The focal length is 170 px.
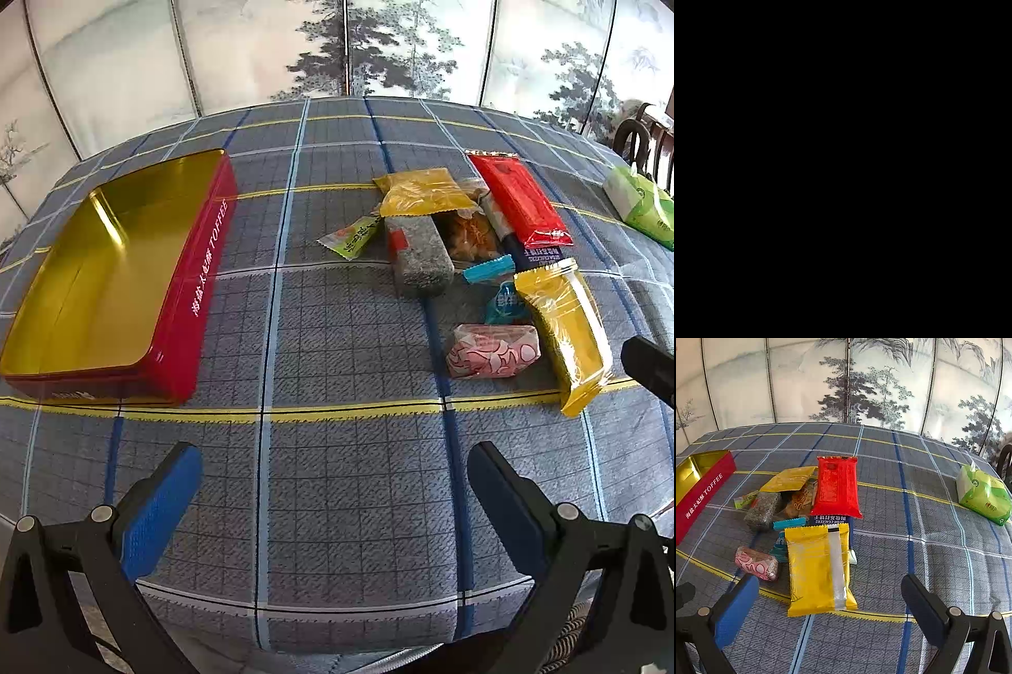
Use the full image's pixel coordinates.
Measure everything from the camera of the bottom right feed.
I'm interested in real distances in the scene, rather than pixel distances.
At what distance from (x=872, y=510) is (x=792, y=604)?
176mm

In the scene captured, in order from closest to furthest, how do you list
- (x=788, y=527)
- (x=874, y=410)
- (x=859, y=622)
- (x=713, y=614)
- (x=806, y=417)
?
(x=713, y=614), (x=859, y=622), (x=788, y=527), (x=874, y=410), (x=806, y=417)

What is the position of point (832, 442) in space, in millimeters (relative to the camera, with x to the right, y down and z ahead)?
(-28, -169, 436)

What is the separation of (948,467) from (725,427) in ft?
4.580

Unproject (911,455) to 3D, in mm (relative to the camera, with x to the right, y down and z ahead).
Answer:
(179, -135, 419)

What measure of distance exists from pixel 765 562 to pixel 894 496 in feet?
0.738

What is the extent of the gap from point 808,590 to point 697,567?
0.172 meters

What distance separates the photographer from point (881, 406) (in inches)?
34.86

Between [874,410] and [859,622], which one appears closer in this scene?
[859,622]

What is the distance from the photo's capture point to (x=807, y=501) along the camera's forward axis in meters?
0.242

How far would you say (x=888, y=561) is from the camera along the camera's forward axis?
20.1cm

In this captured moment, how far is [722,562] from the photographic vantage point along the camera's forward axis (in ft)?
0.584

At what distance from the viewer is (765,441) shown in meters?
0.448

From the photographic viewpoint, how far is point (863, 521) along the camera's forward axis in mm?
246

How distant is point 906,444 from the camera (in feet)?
1.538

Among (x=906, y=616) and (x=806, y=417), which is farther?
(x=806, y=417)

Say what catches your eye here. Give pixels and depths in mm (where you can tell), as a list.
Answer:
- green tissue pack (985, 495)
- painted folding screen (832, 375): 770 mm
- checked tablecloth (945, 553): 208 mm
- red pack (837, 487): 224 mm
- yellow pack (818, 568): 166 mm
- pink pack (756, 563): 155 mm

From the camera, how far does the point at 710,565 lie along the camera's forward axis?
0.173 meters
